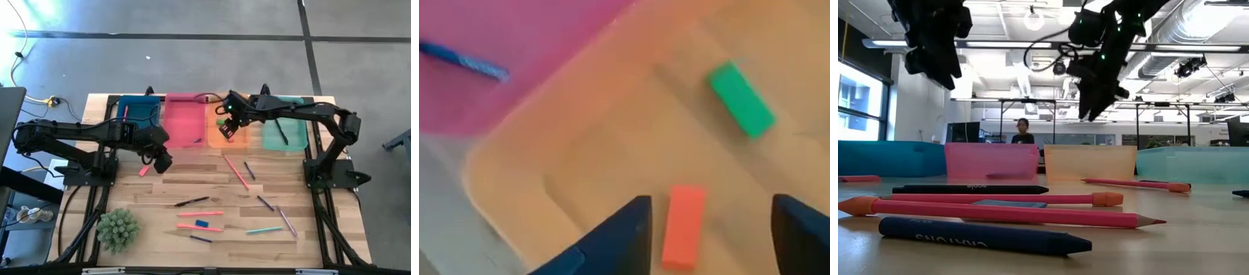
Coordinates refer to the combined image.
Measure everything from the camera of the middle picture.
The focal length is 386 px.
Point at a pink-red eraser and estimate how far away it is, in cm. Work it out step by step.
Location: (683, 226)
Edges: (678, 272), (689, 184)
Span in the image = √((689 - 678)² + (272 - 184)²) = 89 px
Actual span ≈ 5.3 cm
Depth = focal length · actual span / span in the image = 386 · 5.3 / 89 = 23.0 cm
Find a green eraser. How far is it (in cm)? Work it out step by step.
Location: (742, 99)
Edges: (717, 68), (765, 131)
Span in the image = √((765 - 717)² + (131 - 68)²) = 79 px
Actual span ≈ 4.9 cm
Depth = focal length · actual span / span in the image = 386 · 4.9 / 79 = 23.9 cm
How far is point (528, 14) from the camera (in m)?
0.25
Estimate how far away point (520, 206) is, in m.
0.24
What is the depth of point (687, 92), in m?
0.25
